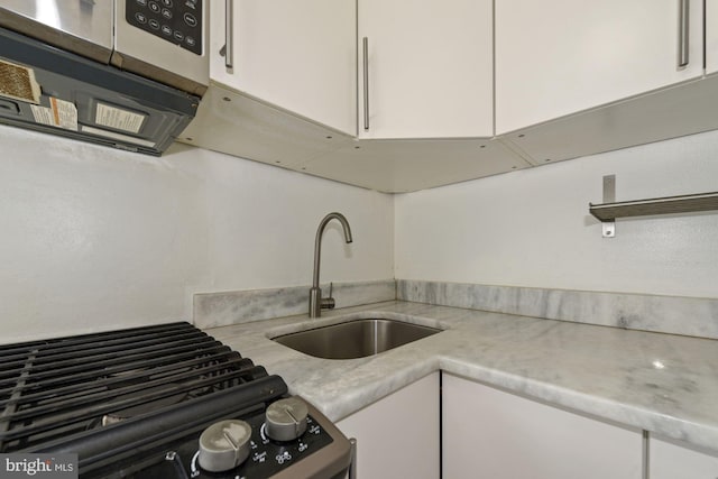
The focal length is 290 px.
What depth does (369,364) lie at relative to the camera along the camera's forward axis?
0.66 meters

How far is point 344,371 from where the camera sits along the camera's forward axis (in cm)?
61

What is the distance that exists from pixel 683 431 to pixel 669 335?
620 millimetres

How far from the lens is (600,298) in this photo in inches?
39.8

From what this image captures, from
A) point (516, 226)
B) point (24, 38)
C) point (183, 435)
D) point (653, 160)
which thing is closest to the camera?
point (183, 435)

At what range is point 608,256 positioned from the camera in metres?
1.01

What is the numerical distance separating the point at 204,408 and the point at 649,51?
1154 mm

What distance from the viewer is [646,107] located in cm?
74

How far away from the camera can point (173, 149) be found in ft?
3.06

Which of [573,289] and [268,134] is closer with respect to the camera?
[268,134]

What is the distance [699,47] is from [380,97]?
723mm

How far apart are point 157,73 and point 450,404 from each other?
98 cm

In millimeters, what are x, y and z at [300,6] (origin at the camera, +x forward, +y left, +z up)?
(788, 160, 632)

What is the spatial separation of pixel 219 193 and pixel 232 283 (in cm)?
32

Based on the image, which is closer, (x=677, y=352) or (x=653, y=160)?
(x=677, y=352)

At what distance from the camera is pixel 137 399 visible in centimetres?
44

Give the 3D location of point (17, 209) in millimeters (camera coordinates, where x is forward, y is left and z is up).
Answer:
(700, 821, 73)

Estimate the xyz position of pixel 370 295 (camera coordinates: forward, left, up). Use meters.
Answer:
(1.49, -0.06, -0.29)

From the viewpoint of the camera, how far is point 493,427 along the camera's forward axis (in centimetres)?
66

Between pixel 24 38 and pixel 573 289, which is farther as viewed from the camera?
pixel 573 289

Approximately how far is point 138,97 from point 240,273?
63cm

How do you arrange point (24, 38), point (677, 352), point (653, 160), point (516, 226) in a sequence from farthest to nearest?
1. point (516, 226)
2. point (653, 160)
3. point (677, 352)
4. point (24, 38)

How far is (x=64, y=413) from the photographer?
0.42 metres
